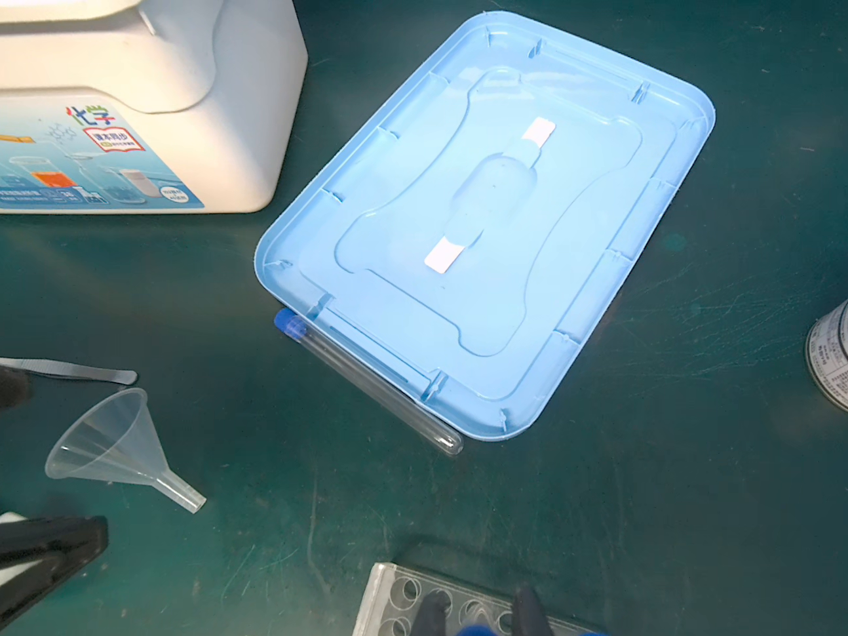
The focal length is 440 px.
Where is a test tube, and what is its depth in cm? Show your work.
Location: (442, 435)
Endpoints: (277, 315), (461, 450)
Size in the image = √((461 − 277)² + (450 − 315)²) = 228 px
Actual size ≈ 16.0 cm
Distance = focal length × actual size / size in the image = 440 × 16.0 / 228 = 30.9 cm
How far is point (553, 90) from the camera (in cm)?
39.1
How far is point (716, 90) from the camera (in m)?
0.388
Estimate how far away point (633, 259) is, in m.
0.322
